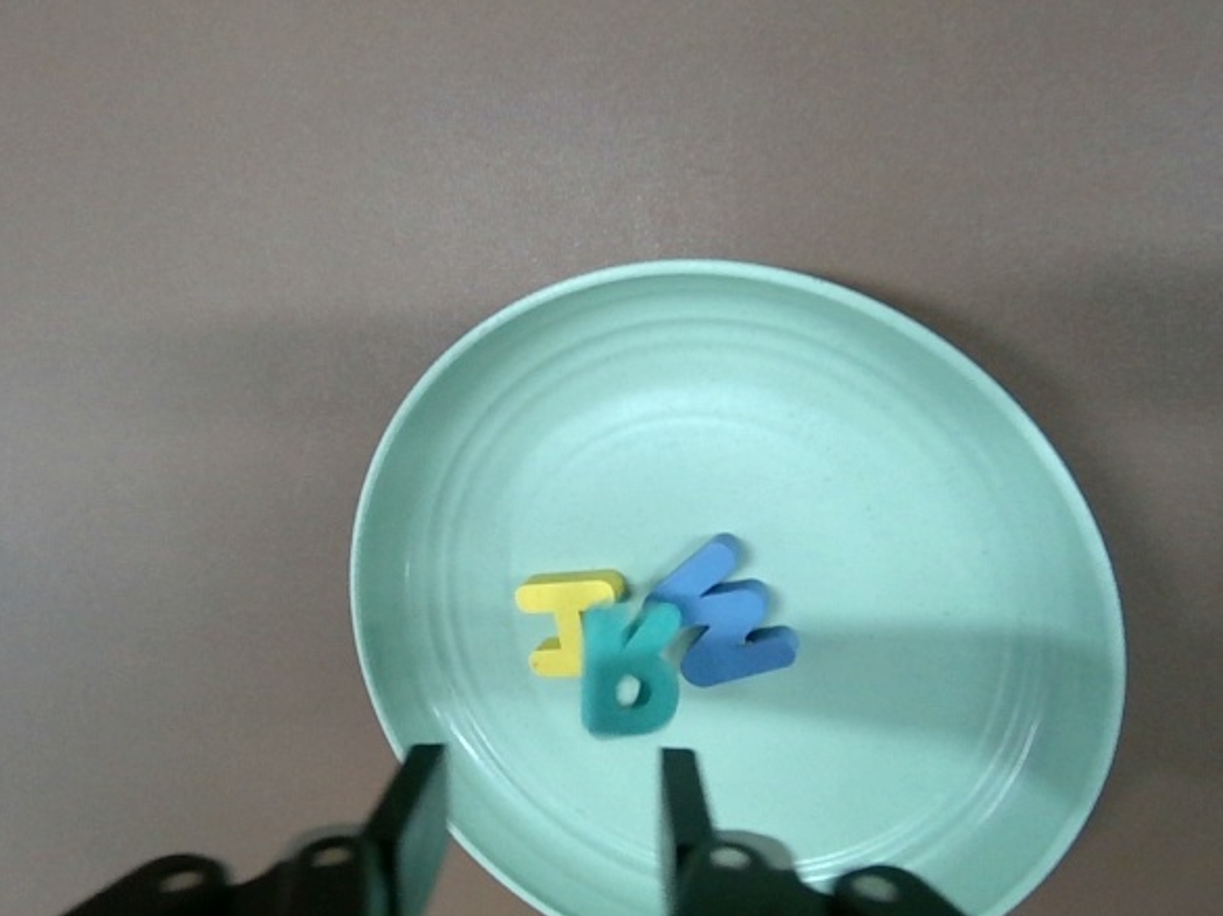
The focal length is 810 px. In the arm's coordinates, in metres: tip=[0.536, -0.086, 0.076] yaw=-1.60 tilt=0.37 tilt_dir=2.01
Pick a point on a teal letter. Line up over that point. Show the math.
Teal letter: pixel (631, 681)
Spot straight below the gripper: (643, 672)
Error right in the picture ~ -0.005 m
Error up in the picture ~ -0.006 m
Picture right, in the arm's axes = (cos(yaw), sin(yaw)) = (cos(-1.60), sin(-1.60)) = (-0.029, -1.000)
Picture up, in the arm's axes = (-sin(yaw), cos(yaw)) = (1.000, -0.029)
Move = error right * picture right + error up * picture up = -0.005 * (-0.029, -1.000) + (-0.006) * (1.000, -0.029) = (-0.006, 0.005) m
Goal = tip + move = (0.536, -0.086) + (-0.006, 0.005) = (0.530, -0.081) m
Distance to move = sqrt((-0.006)**2 + 0.005**2) = 0.008 m
Lined up to begin with (within 0.02 m)? 0.008 < 0.02, so yes
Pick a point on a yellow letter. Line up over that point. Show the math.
Yellow letter: pixel (566, 620)
Spot straight below the gripper: (643, 672)
Error right in the picture ~ -0.023 m
Error up in the picture ~ 0.011 m
Picture right, in the arm's axes = (cos(yaw), sin(yaw)) = (cos(-1.60), sin(-1.60)) = (-0.029, -1.000)
Picture up, in the arm's axes = (-sin(yaw), cos(yaw)) = (1.000, -0.029)
Move = error right * picture right + error up * picture up = -0.023 * (-0.029, -1.000) + 0.011 * (1.000, -0.029) = (0.012, 0.023) m
Goal = tip + move = (0.536, -0.086) + (0.012, 0.023) = (0.548, -0.063) m
Distance to move = sqrt(0.012**2 + 0.023**2) = 0.026 m
Lined up to begin with (within 0.02 m)? 0.026 >= 0.02, so no
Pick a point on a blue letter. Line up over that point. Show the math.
Blue letter: pixel (723, 618)
Spot straight below the gripper: (643, 672)
Error right in the picture ~ 0.022 m
Error up in the picture ~ 0.018 m
Picture right, in the arm's axes = (cos(yaw), sin(yaw)) = (cos(-1.60), sin(-1.60)) = (-0.029, -1.000)
Picture up, in the arm's axes = (-sin(yaw), cos(yaw)) = (1.000, -0.029)
Move = error right * picture right + error up * picture up = 0.022 * (-0.029, -1.000) + 0.018 * (1.000, -0.029) = (0.017, -0.023) m
Goal = tip + move = (0.536, -0.086) + (0.017, -0.023) = (0.553, -0.109) m
Distance to move = sqrt(0.017**2 + (-0.023)**2) = 0.029 m
Lined up to begin with (within 0.02 m)? 0.029 >= 0.02, so no
